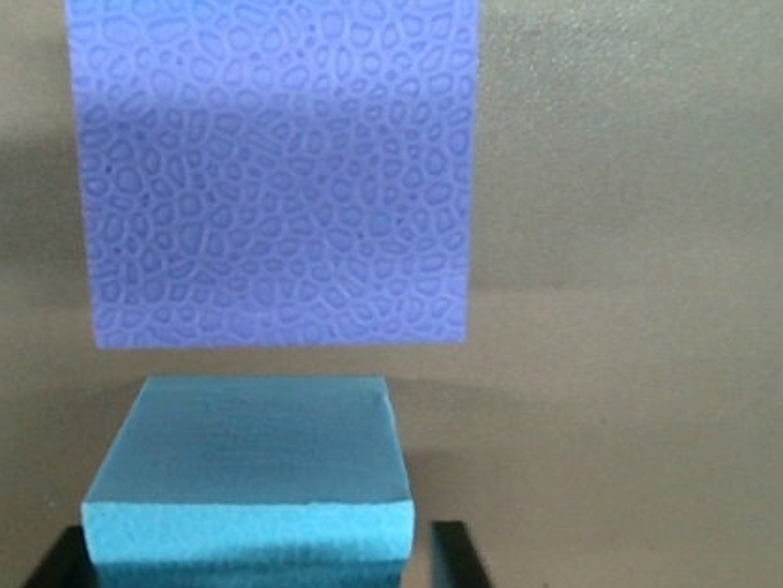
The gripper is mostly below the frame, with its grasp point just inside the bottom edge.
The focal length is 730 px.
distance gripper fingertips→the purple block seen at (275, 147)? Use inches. 3.9
